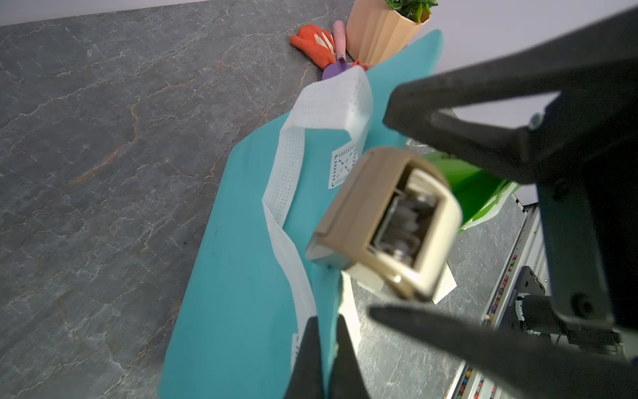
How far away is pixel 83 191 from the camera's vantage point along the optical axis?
0.250 m

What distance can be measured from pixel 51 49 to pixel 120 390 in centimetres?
36.2

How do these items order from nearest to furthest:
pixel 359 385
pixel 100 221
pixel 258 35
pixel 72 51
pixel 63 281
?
pixel 359 385
pixel 63 281
pixel 100 221
pixel 72 51
pixel 258 35

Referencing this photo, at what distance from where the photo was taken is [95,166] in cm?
26.0

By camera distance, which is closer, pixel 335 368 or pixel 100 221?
pixel 335 368

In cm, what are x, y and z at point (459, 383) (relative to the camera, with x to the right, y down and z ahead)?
(22.9, 28.0, 37.8)

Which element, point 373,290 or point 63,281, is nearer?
point 373,290

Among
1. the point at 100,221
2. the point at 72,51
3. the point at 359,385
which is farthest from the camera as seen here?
the point at 72,51

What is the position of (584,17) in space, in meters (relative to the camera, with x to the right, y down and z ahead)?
(0.491, -0.315, 0.423)

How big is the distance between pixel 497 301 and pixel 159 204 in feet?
1.974

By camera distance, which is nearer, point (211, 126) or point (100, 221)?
point (100, 221)

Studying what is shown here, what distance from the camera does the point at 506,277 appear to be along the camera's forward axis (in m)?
0.492

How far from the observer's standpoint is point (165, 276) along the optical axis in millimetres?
258

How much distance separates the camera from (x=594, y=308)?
0.203 ft

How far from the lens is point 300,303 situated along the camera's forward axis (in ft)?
0.343

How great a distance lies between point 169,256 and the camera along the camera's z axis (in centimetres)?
26.5

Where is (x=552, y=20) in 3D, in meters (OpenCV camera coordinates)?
(0.458, -0.328, 0.449)

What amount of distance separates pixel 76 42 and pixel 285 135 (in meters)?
0.336

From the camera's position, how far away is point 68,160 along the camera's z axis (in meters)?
0.253

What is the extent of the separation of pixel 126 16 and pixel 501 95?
1.511 feet

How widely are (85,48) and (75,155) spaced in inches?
5.39

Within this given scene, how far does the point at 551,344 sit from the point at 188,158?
345mm

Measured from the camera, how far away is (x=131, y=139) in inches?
11.10
